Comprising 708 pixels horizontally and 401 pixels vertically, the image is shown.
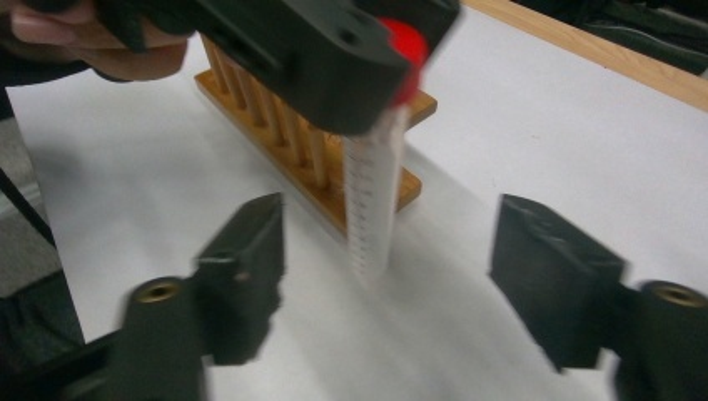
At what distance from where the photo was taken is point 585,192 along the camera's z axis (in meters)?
0.272

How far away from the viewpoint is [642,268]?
0.233 m

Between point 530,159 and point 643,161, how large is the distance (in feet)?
0.298

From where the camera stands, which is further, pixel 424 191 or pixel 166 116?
pixel 166 116

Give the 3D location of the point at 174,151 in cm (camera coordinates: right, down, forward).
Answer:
(-15.3, -4.2, 30.9)

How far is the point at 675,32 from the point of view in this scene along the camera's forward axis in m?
1.545

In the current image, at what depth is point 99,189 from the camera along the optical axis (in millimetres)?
284

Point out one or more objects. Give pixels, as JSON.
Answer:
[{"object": "wooden tube rack", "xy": [309, 142]}]

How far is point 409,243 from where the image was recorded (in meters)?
0.249

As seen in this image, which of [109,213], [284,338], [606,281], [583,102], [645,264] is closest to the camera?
[606,281]

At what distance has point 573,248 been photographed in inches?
2.86

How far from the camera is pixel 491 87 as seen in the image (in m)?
0.356

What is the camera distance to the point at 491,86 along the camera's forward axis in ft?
1.175

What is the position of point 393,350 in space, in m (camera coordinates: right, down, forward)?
(0.023, 0.085, 0.205)

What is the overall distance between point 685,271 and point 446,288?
0.508 ft

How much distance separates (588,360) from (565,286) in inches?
0.66

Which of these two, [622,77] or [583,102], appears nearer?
[583,102]

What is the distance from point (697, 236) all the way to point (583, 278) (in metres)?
0.264
